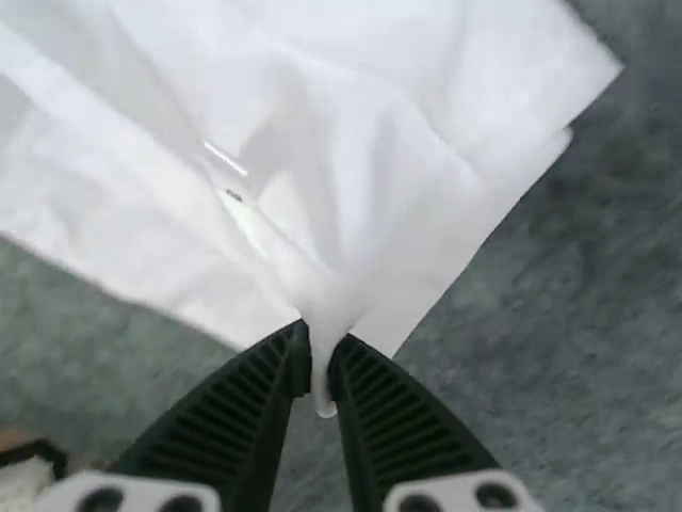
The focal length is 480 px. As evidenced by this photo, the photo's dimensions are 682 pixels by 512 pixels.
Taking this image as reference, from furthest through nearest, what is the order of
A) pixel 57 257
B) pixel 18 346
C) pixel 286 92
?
pixel 18 346
pixel 57 257
pixel 286 92

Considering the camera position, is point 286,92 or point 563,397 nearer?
point 286,92

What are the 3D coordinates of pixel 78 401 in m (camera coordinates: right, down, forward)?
(-0.124, 0.066, 0.218)

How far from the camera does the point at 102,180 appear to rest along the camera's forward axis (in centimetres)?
16.7

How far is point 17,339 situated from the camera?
0.205 meters

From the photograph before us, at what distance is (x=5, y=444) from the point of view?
0.765 feet

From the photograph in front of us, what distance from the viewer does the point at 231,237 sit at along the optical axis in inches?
6.81

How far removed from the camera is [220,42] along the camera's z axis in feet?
0.496

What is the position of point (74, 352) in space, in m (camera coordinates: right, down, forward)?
(-0.119, 0.041, 0.208)

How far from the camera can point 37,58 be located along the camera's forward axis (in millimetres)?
153

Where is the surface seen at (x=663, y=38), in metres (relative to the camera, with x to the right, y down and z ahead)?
(0.102, -0.071, 0.157)

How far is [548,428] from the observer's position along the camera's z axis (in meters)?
0.225

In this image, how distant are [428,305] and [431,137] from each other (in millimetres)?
69

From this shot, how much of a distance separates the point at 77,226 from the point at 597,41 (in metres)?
0.188

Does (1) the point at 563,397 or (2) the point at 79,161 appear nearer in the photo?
(2) the point at 79,161

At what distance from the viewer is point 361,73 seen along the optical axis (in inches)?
6.06

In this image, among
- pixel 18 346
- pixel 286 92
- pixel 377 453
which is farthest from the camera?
pixel 18 346

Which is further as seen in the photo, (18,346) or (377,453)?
(18,346)

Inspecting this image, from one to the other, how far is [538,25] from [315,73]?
2.77 inches

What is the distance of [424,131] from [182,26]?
0.272 feet

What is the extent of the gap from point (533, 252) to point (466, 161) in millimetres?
50

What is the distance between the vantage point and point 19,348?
8.15 inches
